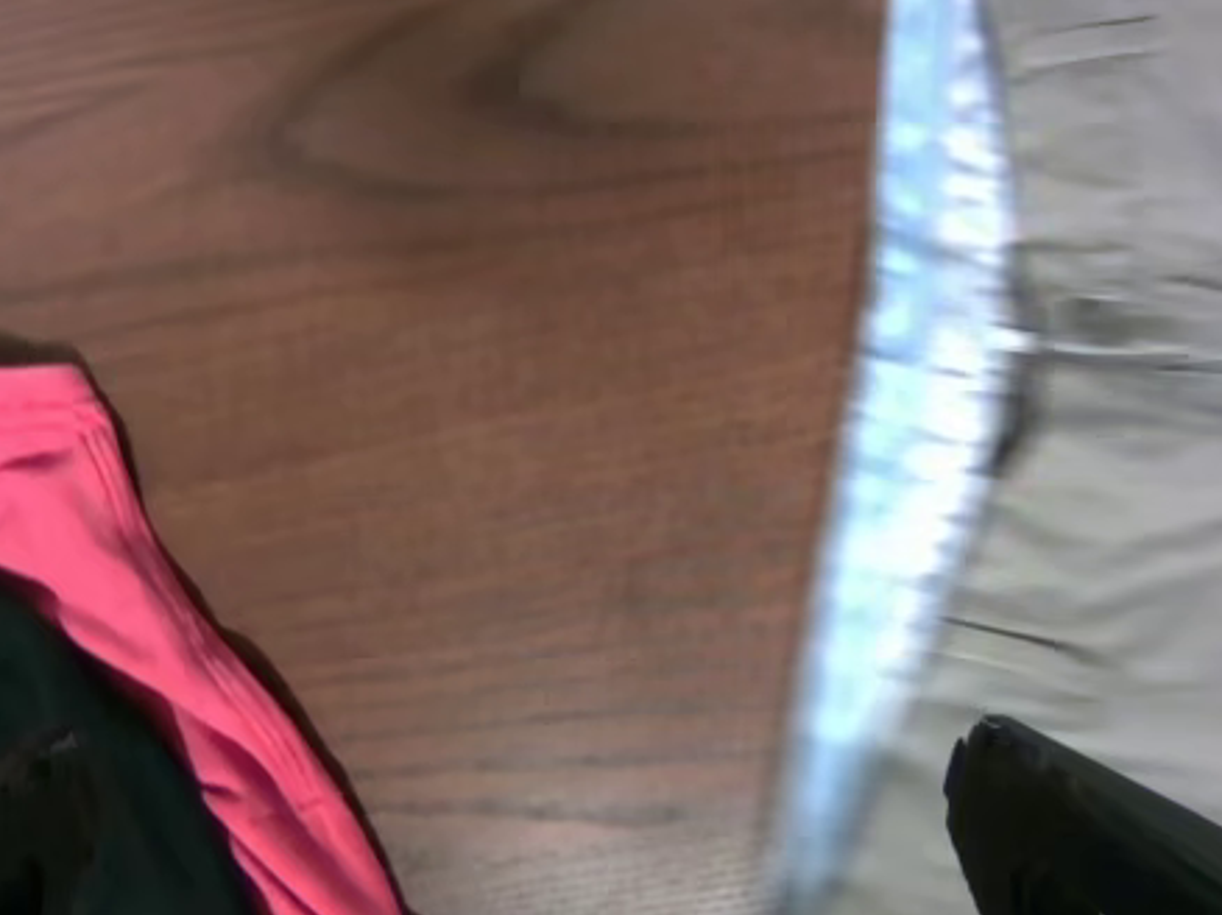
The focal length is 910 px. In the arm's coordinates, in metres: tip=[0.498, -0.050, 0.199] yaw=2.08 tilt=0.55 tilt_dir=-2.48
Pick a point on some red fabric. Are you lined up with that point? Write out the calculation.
Red fabric: pixel (26, 472)
Where the gripper would land: (578, 608)
Error right in the image ~ -0.186 m
Error up in the image ~ 0.042 m
Image right, in the arm's axes = (cos(yaw), sin(yaw)) = (cos(2.08), sin(2.08)) = (-0.487, 0.873)
Image up, in the arm's axes = (-sin(yaw), cos(yaw)) = (-0.873, -0.487)
Move = error right * image right + error up * image up = -0.186 * (-0.487, 0.873) + 0.042 * (-0.873, -0.487) = (0.054, -0.183) m
Target = tip + move = (0.498, -0.050) + (0.054, -0.183) = (0.552, -0.233) m
Distance to move = sqrt(0.054**2 + (-0.183)**2) = 0.191 m
Lined up (within 0.02 m)? 0.191 >= 0.02, so no
